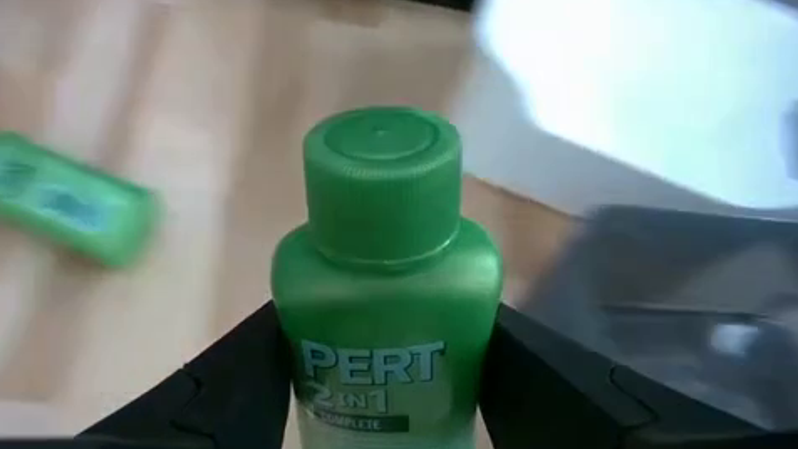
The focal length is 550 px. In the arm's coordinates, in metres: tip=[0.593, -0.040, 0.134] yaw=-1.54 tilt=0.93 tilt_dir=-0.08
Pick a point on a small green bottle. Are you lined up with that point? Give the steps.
Small green bottle: pixel (388, 265)
Going straight down, the gripper lands at: (392, 327)
Error right in the picture ≈ -0.008 m
Error up in the picture ≈ -0.004 m
Picture right, in the arm's axes = (cos(yaw), sin(yaw)) = (cos(-1.54), sin(-1.54)) = (0.031, -1.000)
Picture up, in the arm's axes = (-sin(yaw), cos(yaw)) = (1.000, 0.031)
Move = error right · picture right + error up · picture up = -0.008 · (0.031, -1.000) + (-0.004) · (1.000, 0.031) = (-0.004, 0.008) m
New position = tip + move = (0.593, -0.040) + (-0.004, 0.008) = (0.589, -0.032) m
Length of the move = √((-0.004)² + 0.008²) = 0.009 m
Lined up (within 0.02 m)? 0.009 < 0.02, so yes
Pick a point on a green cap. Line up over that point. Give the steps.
Green cap: pixel (381, 151)
Going straight down, the gripper lands at: (392, 327)
Error right in the picture ≈ -0.011 m
Error up in the picture ≈ 0.009 m
Picture right, in the arm's axes = (cos(yaw), sin(yaw)) = (cos(-1.54), sin(-1.54)) = (0.031, -1.000)
Picture up, in the arm's axes = (-sin(yaw), cos(yaw)) = (1.000, 0.031)
Move = error right · picture right + error up · picture up = -0.011 · (0.031, -1.000) + 0.009 · (1.000, 0.031) = (0.009, 0.011) m
New position = tip + move = (0.593, -0.040) + (0.009, 0.011) = (0.602, -0.029) m
Length of the move = √(0.009² + 0.011²) = 0.014 m
Lined up already (within 0.02 m)? 0.014 < 0.02, so yes
